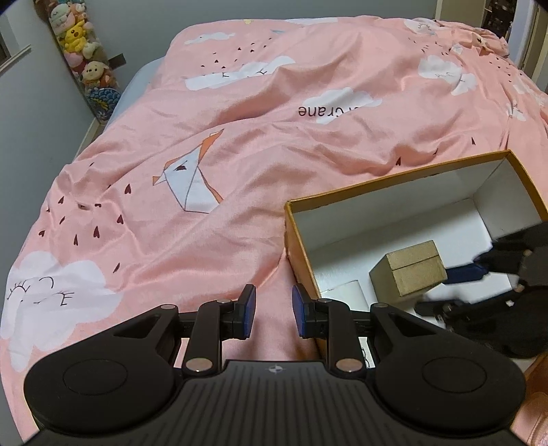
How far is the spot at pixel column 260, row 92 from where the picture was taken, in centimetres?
36.5

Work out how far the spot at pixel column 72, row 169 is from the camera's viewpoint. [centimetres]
29.0

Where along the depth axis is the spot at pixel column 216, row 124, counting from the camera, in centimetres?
34.7

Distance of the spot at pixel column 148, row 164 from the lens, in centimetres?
30.1

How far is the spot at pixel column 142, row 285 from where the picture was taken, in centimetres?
23.2

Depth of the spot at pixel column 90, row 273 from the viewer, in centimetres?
24.4

